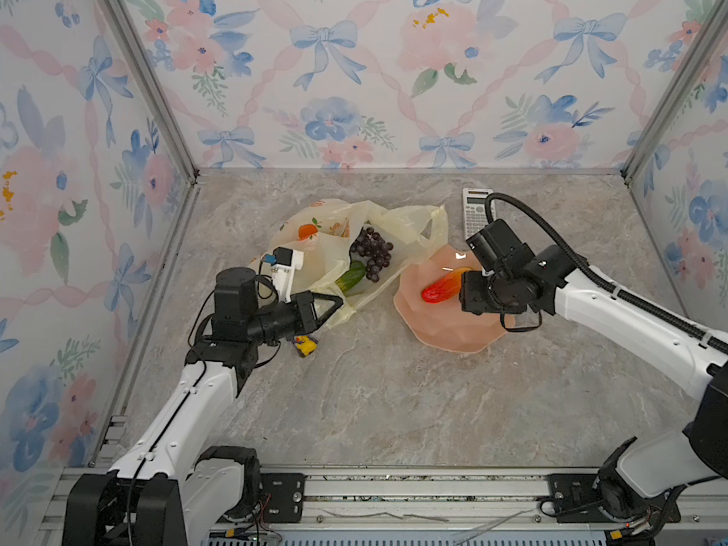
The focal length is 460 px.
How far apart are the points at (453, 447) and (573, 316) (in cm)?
39.0
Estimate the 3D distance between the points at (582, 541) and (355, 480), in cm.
37.4
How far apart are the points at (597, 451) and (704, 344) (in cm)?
45.7
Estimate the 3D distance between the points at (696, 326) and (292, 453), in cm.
65.6
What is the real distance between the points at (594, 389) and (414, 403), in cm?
35.0
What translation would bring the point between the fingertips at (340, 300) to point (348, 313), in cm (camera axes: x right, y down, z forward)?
1.6, 2.0, -2.1
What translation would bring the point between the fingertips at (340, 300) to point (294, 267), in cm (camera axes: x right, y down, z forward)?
-7.2, -6.4, -4.8
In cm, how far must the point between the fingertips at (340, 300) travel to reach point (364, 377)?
18.4
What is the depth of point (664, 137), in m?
1.15
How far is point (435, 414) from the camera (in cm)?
84.8
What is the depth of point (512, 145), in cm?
123.2
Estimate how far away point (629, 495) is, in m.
0.65
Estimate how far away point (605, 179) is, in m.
1.25
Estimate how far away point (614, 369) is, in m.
0.90
